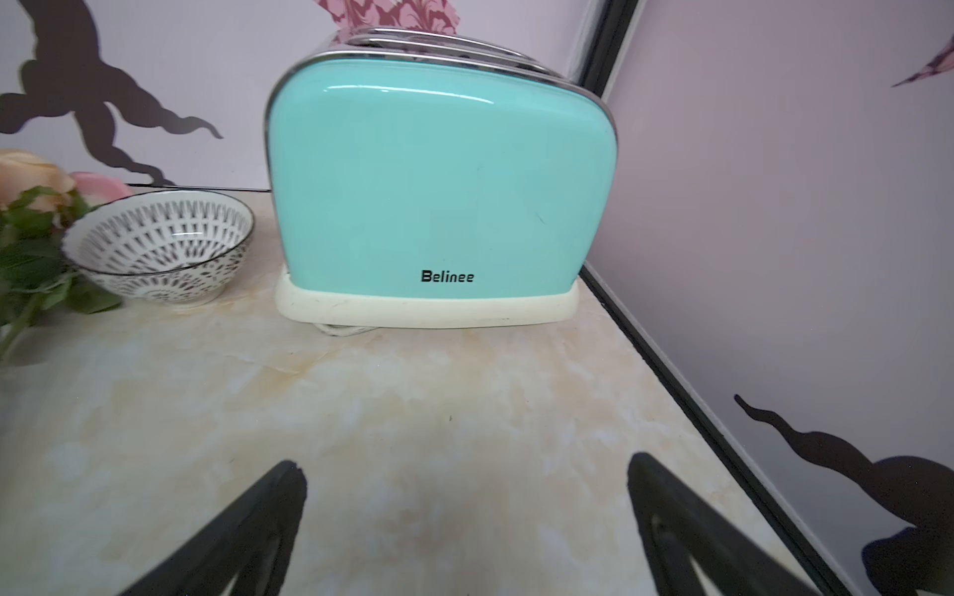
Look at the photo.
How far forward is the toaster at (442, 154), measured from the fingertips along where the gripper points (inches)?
About 6.3 in
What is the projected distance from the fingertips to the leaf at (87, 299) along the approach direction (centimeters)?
About 16.2 cm
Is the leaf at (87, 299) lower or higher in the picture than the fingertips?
Higher
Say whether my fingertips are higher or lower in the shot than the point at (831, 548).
Higher
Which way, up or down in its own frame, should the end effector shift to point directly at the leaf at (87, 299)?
Down
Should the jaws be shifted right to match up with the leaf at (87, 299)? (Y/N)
N
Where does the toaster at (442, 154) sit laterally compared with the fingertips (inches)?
Left: 0.6 in
